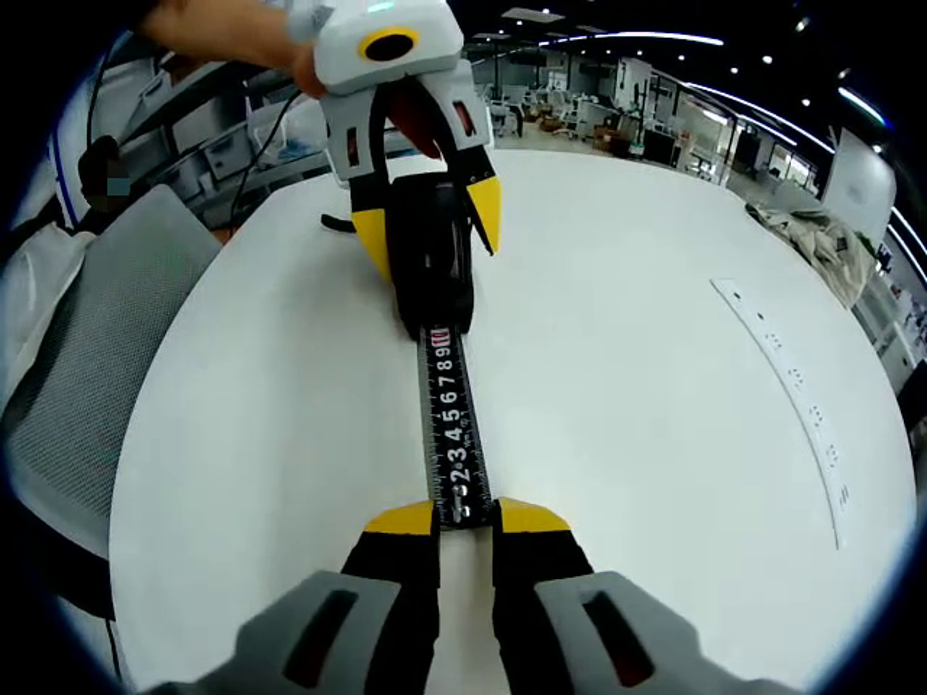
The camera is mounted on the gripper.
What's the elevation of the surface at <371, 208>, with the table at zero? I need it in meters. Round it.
About 0.07 m.
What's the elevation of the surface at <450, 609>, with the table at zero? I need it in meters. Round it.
About 0.00 m.
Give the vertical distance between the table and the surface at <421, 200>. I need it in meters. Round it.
About 0.08 m.
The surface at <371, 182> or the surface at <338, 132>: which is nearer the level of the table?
The surface at <371, 182>.
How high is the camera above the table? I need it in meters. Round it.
About 0.14 m.
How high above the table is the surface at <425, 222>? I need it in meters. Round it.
About 0.07 m.
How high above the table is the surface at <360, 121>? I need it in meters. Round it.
About 0.12 m.
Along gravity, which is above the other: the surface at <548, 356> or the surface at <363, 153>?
The surface at <363, 153>.
